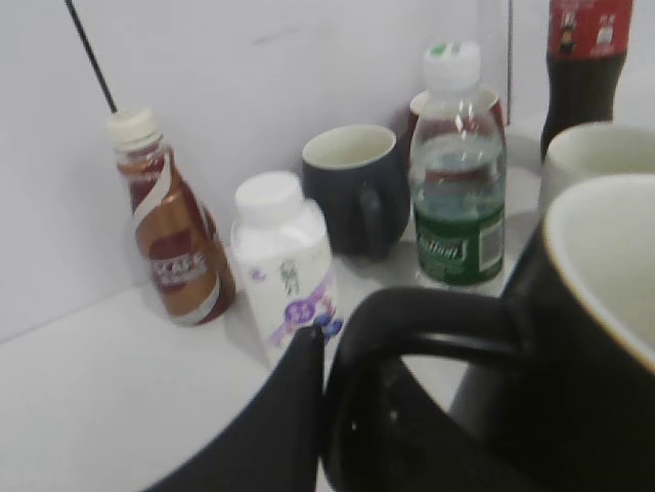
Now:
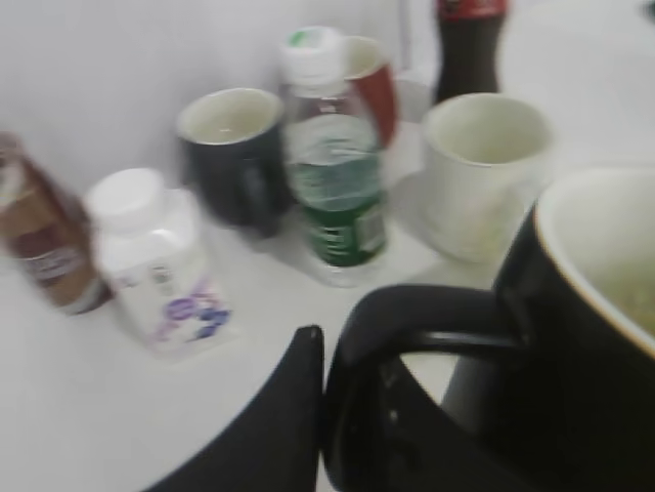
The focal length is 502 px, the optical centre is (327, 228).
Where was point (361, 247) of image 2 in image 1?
[481, 266]
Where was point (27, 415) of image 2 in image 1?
[142, 412]
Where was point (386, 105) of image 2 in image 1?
hidden
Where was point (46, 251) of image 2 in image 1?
[178, 255]
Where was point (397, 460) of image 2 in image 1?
on the gripper
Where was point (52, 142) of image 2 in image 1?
[186, 168]
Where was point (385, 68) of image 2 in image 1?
[500, 109]
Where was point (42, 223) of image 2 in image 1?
[178, 227]
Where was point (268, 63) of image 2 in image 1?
[379, 109]
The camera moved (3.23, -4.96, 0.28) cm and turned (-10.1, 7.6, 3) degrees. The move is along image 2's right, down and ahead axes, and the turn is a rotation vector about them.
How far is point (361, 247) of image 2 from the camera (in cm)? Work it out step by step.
Match in image 1: (481, 266)
Lens distortion: small
With the camera's turn undone = (481, 266) rotated by (10.1, -7.6, -3) degrees = (410, 171)
Parallax in y = 171 - 247 = -76 px
Pixels from centre = 171 - 228 = -57 px
Depth = (focal length * move down - pixels from centre * move ahead) / parallax = (502 * (-4.96) - (-57) * 0.28) / (-76) = (-2489.92 - (-15.96)) / (-76) = -2473.96 / (-76) = 32.6 cm
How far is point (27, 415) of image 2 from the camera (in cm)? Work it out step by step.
Match in image 1: (142, 412)
Lens distortion: small
With the camera's turn undone = (142, 412) rotated by (10.1, -7.6, -3) degrees = (82, 335)
Parallax in y = 335 - 415 = -80 px
Pixels from centre = 335 - 228 = 107 px
Depth = (focal length * move down - pixels from centre * move ahead) / parallax = (502 * (-4.96) - 107 * 0.28) / (-80) = (-2489.92 - 29.96) / (-80) = -2519.88 / (-80) = 31.5 cm
